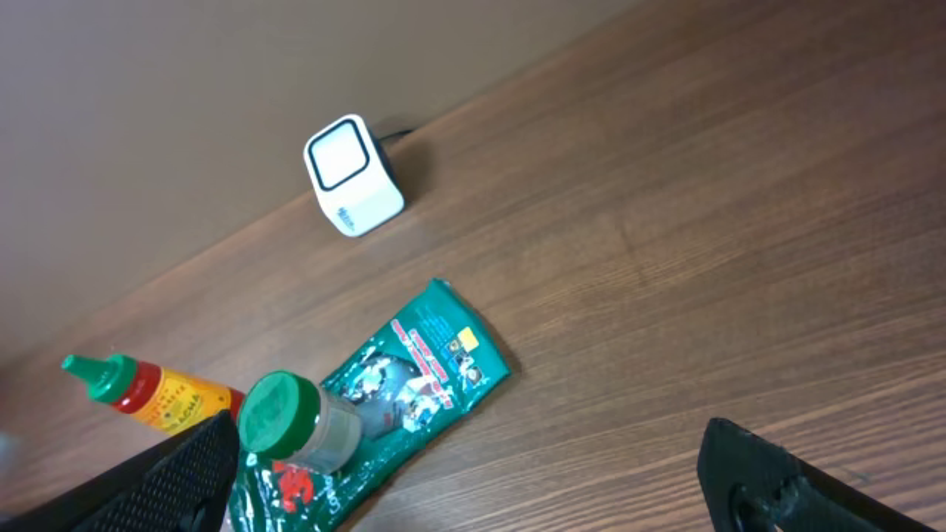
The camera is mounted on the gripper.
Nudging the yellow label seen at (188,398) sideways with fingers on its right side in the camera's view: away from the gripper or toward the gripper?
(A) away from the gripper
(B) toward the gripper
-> (A)
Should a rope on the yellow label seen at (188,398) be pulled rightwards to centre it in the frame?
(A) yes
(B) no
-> (A)
